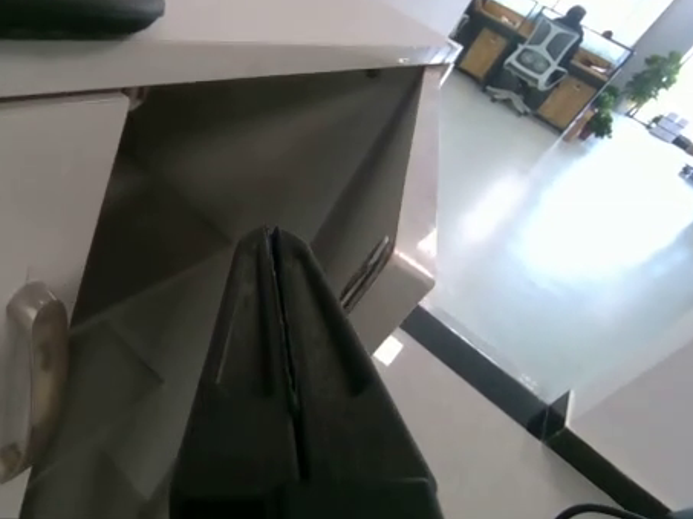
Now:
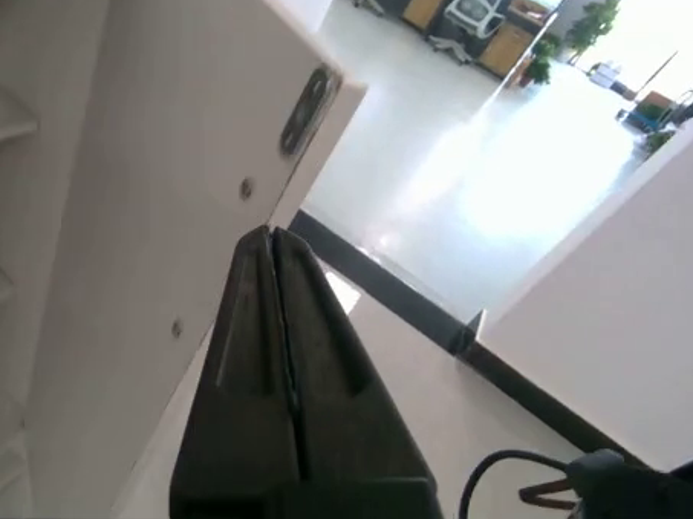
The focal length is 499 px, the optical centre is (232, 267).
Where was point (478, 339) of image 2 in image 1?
[568, 425]
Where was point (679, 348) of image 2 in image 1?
out of view
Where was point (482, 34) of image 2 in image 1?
[543, 86]
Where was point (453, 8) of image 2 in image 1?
[513, 60]
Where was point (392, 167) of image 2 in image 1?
[455, 221]
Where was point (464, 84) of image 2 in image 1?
[522, 136]
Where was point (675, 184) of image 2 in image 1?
out of view
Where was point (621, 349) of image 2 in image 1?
out of view
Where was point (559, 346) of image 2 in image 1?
[665, 440]
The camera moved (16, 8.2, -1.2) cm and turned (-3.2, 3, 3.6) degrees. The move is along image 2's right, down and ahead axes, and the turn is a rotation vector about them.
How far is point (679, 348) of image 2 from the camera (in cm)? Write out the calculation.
Match in image 1: out of view, so can't triangulate
Estimated depth ≈ 113.7 cm
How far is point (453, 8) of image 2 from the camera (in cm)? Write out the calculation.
Match in image 1: (513, 60)
Lens distortion: small
Corrected for the turn = (513, 60) rotated by (3.2, -3, -3.6) degrees = (472, 16)
Disparity in x = 472 − 453 = 19 px
Pixels from centre = 472 − 232 = 240 px
Depth = (focal length × move right − pixels from centre × move ahead) / disparity = (499 × 16 − 240 × (-1.2)) / 19 = (7984 − (-288)) / 19 = 8272 / 19 = 435.4 cm
